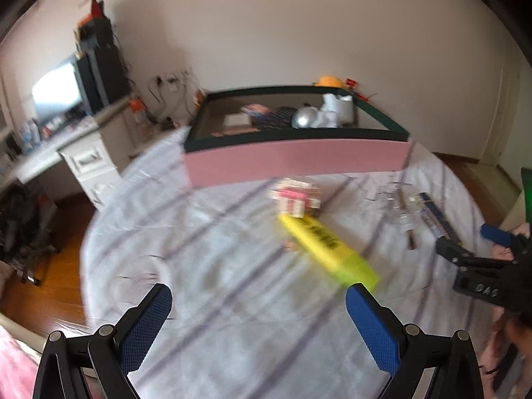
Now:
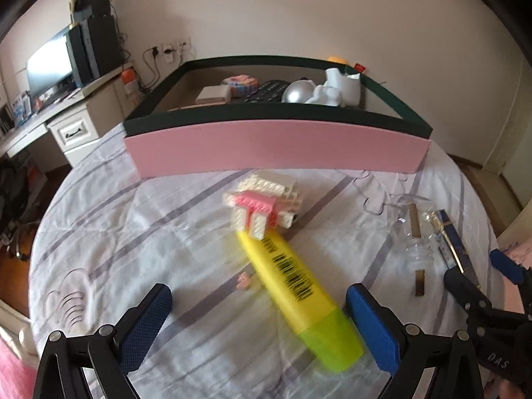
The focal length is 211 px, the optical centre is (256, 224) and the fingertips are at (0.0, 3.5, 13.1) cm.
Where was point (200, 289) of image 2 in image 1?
[261, 254]
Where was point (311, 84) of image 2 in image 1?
[314, 109]
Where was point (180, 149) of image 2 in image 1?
[228, 164]
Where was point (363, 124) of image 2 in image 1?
[358, 138]
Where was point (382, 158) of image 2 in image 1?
[375, 161]
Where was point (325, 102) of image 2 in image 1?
[327, 124]
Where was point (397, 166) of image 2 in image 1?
[386, 166]
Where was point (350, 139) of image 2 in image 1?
[349, 150]
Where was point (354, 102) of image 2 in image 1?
[350, 120]
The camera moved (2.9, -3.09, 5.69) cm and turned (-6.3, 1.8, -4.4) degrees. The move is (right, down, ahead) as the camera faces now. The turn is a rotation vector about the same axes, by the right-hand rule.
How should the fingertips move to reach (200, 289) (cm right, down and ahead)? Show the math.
In image 1: (261, 254)
Lens distortion: small
With the camera's turn undone = (261, 254) rotated by (6.3, -1.8, 4.4) degrees = (253, 231)
Disparity in y = 231 − 289 = -58 px
Pixels from centre = 231 − 224 = 7 px
Depth = (focal length × move down − pixels from centre × move ahead) ÷ disparity = (211 × (-3.09) − 7 × 5.69) ÷ (-58) = (-651.99 − 39.83) ÷ (-58) = -691.82 ÷ (-58) = 11.9 cm
Right of the camera ≈ -3.4 cm
Down from the camera ≈ 3.9 cm
From the fingertips = (right, down, depth) − fingertips = (-3.4, 3.9, 11.9) − (0.0, 3.5, 13.1) = (-3.4, 0.4, -1.2) cm
Is that point where the fingertips would close? maybe
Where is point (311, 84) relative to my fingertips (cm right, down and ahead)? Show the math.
In image 1: (314, 109)
Lens distortion: too large to triangulate
Estimated depth ≈ 18.8 cm
Right of the camera ≈ 6.0 cm
Down from the camera ≈ -15.3 cm
From the fingertips = (right, down, depth) − fingertips = (6.0, -15.3, 18.8) − (0.0, 3.5, 13.1) = (6.0, -18.8, 5.7) cm
Is that point where the fingertips would close? no
